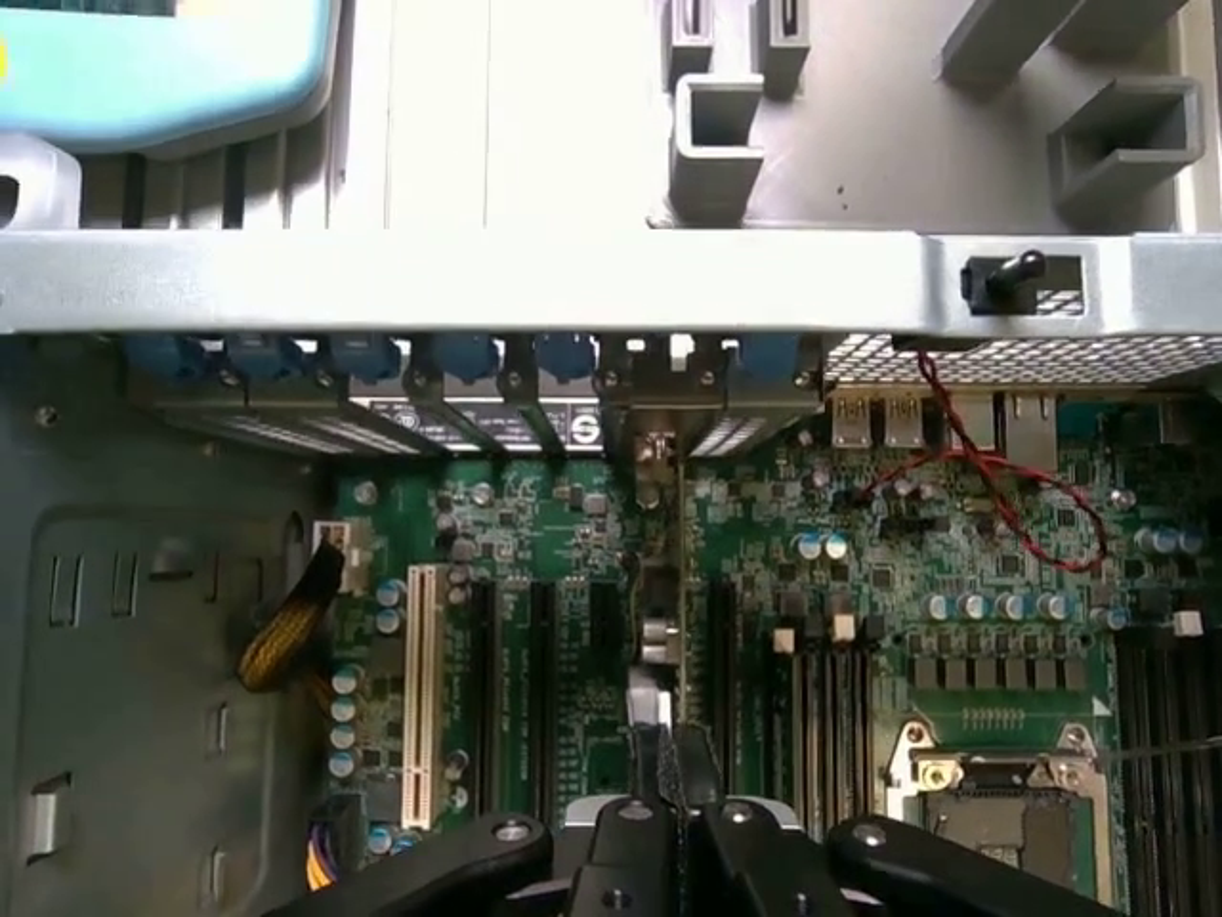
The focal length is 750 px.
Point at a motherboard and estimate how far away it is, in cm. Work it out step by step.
Pixel: (875, 654)
Endpoints: (333, 655), (1207, 655)
Size in pixels = 1207 − 333 = 874 px
True size ≈ 30.3 cm
Distance from the camera = focal length × true size / size in pixels = 750 × 30.3 / 874 = 26.0 cm
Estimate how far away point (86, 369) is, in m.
0.150
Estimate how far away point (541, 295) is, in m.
0.119
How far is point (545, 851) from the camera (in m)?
0.090
